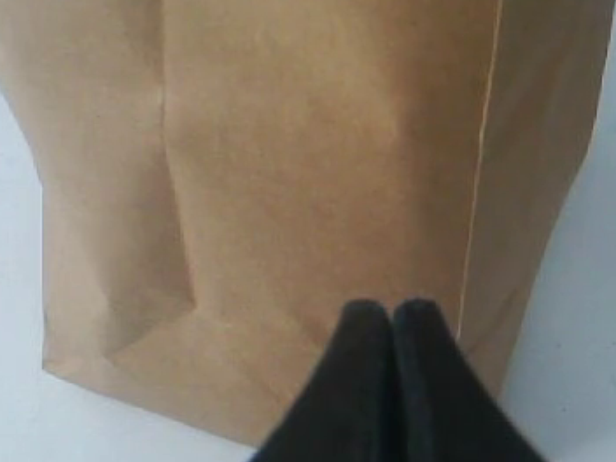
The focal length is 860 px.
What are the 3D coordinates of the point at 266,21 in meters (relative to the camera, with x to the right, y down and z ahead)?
(-0.009, -0.047, 0.191)

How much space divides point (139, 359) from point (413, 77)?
145 millimetres

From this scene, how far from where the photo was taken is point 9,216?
37.2 centimetres

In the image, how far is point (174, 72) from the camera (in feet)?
0.698

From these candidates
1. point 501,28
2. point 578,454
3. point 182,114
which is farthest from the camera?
point 578,454

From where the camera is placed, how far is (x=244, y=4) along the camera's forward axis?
0.629 feet

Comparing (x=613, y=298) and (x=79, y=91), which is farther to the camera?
(x=613, y=298)

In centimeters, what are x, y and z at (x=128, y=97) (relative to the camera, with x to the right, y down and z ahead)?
(-4.5, -3.4, 22.1)

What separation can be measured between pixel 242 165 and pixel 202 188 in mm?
18

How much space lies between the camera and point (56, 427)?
29.9 cm

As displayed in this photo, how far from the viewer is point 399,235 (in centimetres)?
20.1

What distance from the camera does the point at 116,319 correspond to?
10.56 inches

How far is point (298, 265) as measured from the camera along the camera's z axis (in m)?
0.224

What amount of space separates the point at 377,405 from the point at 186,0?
13.6 centimetres

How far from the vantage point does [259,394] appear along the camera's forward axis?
0.266 meters

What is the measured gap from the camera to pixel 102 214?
245mm

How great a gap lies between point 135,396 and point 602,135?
250 mm

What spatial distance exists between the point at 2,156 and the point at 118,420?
15.6 cm

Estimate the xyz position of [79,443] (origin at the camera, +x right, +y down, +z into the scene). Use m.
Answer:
(-0.072, 0.067, 0.294)

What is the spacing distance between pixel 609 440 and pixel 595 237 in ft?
0.325

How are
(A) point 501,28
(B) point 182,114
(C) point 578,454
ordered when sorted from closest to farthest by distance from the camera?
1. (A) point 501,28
2. (B) point 182,114
3. (C) point 578,454

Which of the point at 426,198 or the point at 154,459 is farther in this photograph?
the point at 154,459
